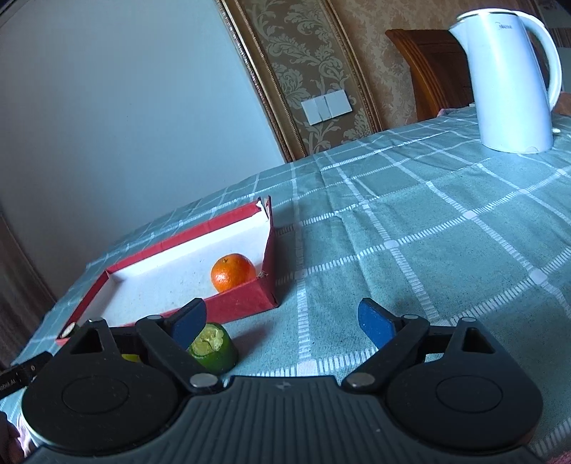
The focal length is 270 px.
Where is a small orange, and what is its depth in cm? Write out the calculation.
Location: (232, 270)
Endpoints: (210, 279), (251, 262)
Size in pixels = sqrt((251 - 210)^2 + (279 - 262)^2) = 44 px
Real size ≈ 4.1 cm
Depth = focal length * real size / size in pixels = 270 * 4.1 / 44 = 25.2 cm
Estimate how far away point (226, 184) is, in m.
0.938
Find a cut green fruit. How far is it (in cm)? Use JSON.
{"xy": [213, 348], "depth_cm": 16.8}
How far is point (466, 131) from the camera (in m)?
0.421
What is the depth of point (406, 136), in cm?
51.8
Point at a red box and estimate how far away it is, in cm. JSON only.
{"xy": [161, 277], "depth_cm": 35.7}
